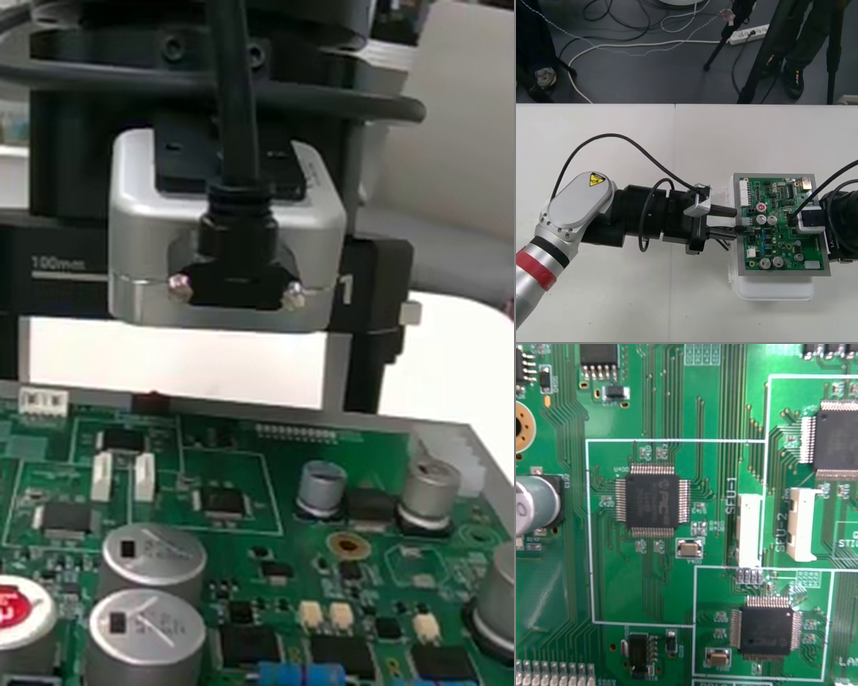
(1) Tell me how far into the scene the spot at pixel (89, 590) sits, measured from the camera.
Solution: 16.3 centimetres
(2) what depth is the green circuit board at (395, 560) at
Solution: 18.5 centimetres
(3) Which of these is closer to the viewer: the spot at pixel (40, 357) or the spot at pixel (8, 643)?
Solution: The spot at pixel (8, 643)
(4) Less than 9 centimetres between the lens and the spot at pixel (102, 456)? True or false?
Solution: False
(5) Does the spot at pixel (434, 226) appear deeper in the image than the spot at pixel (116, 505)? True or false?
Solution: True
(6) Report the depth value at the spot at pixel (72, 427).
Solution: 22.1 centimetres
